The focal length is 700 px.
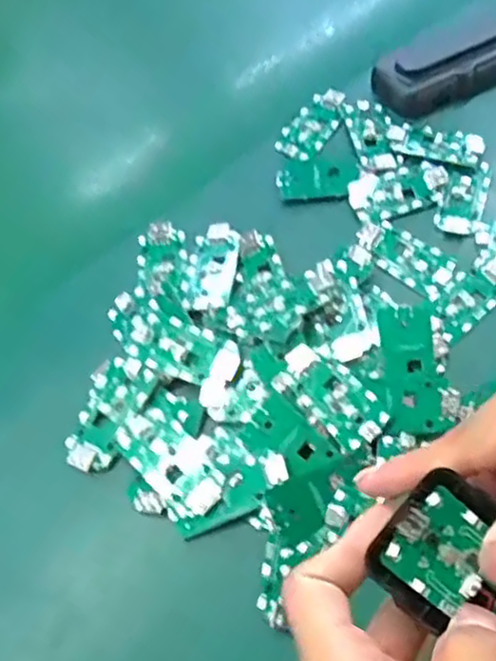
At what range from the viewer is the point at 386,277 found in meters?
0.424

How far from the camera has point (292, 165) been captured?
479 millimetres

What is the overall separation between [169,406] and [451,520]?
0.693 feet

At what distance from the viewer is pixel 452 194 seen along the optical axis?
1.451 ft

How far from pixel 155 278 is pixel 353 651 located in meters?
0.291

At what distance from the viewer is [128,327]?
43.6 cm

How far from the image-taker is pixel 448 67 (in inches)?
18.55

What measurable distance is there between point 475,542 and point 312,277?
22.2 centimetres

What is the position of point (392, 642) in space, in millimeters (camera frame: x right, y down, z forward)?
(49, 104, 226)

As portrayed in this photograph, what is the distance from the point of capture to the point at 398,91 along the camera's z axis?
0.480 m

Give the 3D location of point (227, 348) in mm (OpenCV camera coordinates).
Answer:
(-9, 10, 403)

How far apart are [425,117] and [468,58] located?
5.2 cm

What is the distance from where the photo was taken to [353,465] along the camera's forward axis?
0.362 meters

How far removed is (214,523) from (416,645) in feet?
0.517

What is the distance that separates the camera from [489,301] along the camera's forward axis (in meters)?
0.402

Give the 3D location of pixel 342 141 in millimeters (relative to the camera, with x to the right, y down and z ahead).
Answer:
(67, -130, 478)

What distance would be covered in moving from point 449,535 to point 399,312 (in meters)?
0.191

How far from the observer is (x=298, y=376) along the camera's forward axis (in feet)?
1.264
